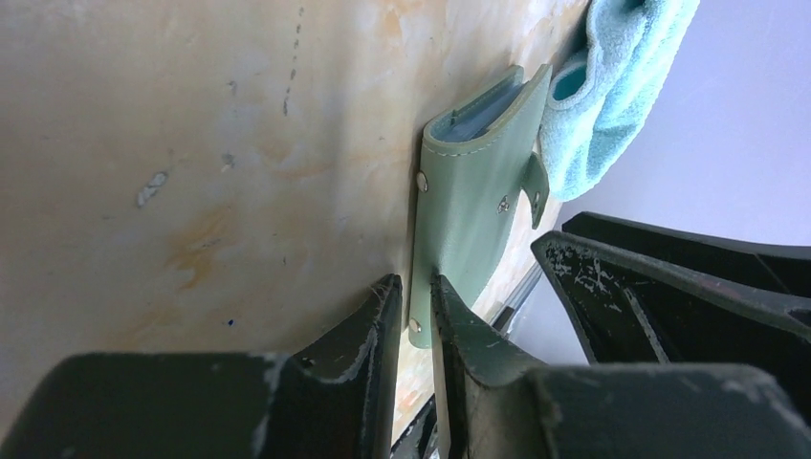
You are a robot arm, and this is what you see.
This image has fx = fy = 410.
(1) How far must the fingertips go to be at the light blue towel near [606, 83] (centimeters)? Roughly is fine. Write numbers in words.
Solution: sixteen centimetres
